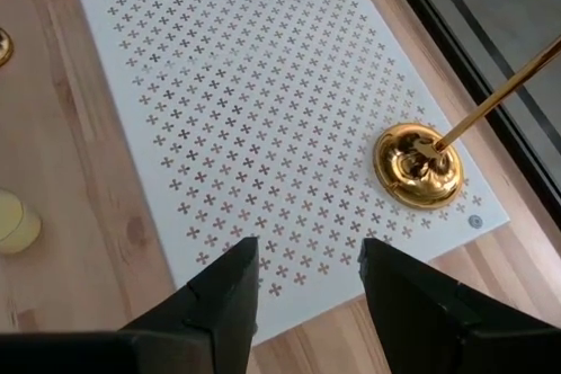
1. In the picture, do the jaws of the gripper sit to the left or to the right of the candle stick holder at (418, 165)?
left
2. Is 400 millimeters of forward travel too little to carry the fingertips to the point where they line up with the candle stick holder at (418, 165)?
no
